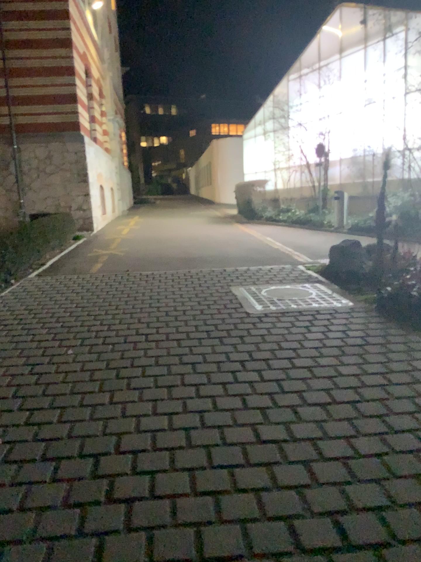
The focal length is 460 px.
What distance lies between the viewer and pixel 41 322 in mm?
4902

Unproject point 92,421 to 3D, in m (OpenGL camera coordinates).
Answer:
(-0.73, -0.91, -2.85)

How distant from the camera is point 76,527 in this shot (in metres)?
1.97

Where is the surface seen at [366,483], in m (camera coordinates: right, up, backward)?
(0.76, -1.00, -2.22)

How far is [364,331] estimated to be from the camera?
14.4 feet

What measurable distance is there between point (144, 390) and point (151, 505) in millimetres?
1203

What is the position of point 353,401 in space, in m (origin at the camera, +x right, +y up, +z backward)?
(0.94, -0.83, -3.02)

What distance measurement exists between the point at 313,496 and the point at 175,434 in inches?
34.5

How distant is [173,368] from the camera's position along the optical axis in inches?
143

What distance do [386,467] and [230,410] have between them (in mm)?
989

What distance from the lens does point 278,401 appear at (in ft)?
10.0

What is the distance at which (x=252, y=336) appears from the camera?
435 centimetres

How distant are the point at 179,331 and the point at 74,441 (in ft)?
6.53

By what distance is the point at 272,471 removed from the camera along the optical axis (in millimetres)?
2318

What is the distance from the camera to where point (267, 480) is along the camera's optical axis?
2250 mm

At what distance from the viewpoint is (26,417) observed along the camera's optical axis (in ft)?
9.62

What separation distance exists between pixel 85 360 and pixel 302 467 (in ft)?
7.06
